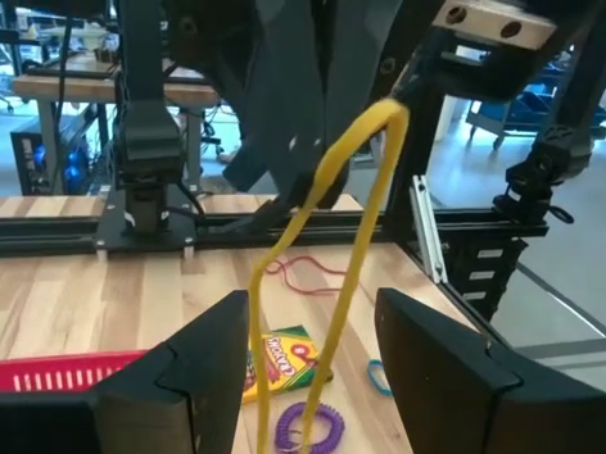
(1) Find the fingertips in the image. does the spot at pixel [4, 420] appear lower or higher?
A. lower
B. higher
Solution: A
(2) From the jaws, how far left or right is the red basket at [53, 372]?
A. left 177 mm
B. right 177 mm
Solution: A
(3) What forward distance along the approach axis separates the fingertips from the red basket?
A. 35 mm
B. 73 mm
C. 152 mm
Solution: C
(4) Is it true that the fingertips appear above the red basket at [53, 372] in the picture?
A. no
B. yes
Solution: B
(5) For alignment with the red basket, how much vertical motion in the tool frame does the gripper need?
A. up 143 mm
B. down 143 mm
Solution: B
